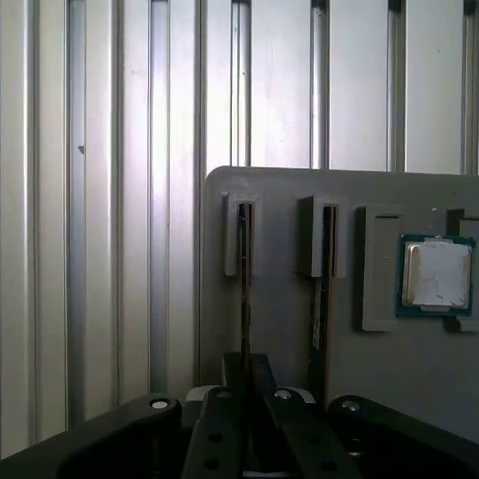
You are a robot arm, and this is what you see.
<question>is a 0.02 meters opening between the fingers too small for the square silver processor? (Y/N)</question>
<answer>Y</answer>
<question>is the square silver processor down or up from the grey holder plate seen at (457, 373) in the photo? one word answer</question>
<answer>up</answer>
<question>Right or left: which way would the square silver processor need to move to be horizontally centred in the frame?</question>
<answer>left</answer>
